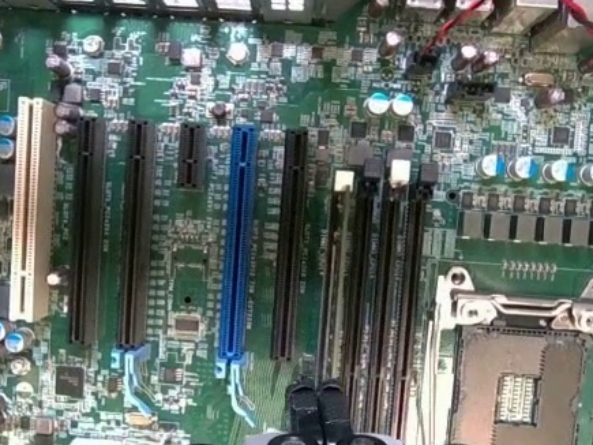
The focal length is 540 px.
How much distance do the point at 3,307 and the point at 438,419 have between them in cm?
18.1

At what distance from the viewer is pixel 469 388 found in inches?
8.43

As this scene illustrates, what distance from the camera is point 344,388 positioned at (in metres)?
0.213

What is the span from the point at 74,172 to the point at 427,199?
13.9 centimetres

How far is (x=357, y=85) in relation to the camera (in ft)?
0.707

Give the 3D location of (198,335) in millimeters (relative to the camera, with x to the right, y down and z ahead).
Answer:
(-40, 46, 215)

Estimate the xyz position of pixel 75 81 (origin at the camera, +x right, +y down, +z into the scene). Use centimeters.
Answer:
(-8.9, -5.7, 21.4)

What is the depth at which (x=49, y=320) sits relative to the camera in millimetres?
214

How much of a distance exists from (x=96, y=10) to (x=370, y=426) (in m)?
0.199

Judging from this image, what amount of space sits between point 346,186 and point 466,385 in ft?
0.316

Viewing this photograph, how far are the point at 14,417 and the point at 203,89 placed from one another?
15.6 cm

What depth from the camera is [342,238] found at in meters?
0.213

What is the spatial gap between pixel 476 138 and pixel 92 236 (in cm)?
15.7

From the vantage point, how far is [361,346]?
214 millimetres

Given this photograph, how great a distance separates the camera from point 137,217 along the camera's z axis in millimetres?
206

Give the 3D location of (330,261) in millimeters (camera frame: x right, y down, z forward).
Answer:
(13, 16, 213)

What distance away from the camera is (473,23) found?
0.215 metres

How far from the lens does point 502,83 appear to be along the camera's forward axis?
0.709ft
